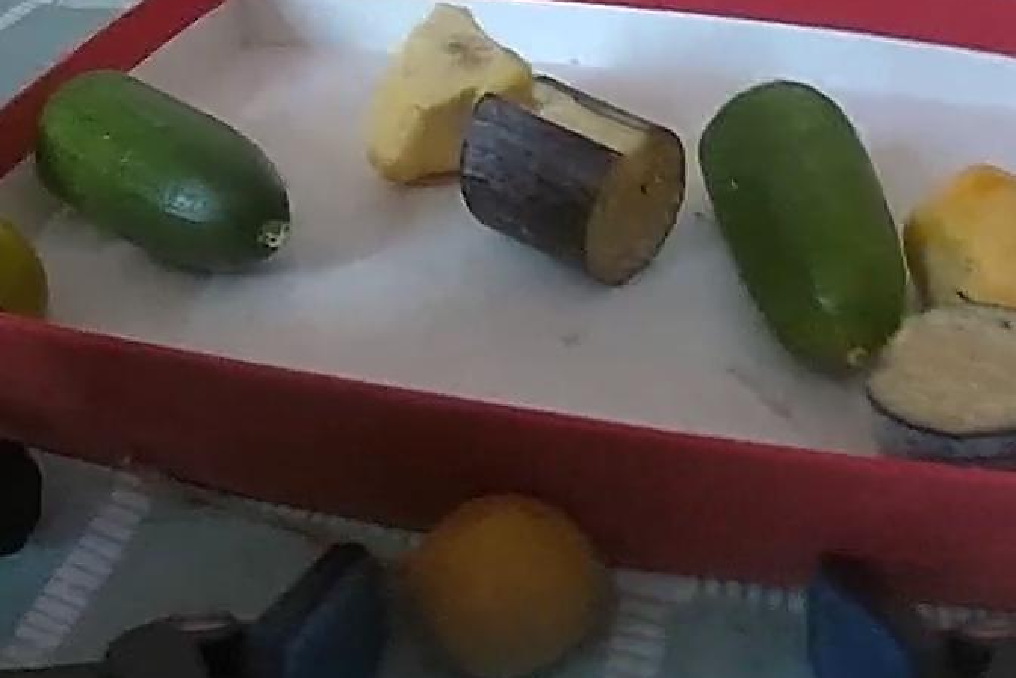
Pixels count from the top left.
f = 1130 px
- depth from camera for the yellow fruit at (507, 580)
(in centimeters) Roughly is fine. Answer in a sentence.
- The range from the camera to the yellow fruit at (507, 580) is 15cm.
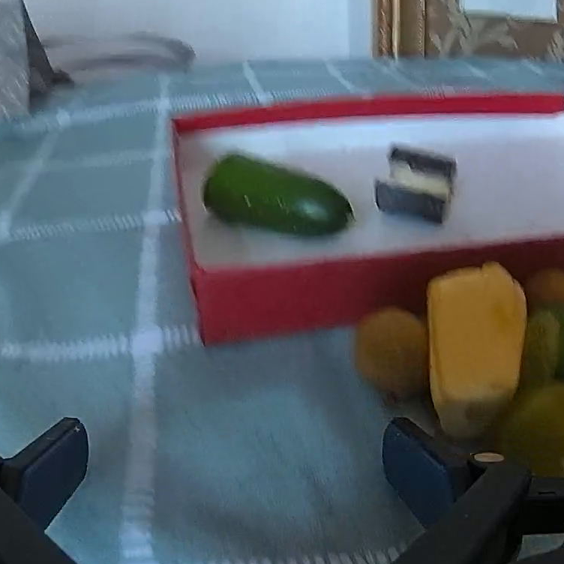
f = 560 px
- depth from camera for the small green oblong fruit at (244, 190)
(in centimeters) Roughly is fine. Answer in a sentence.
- The range from the camera to the small green oblong fruit at (244, 190) is 26cm.
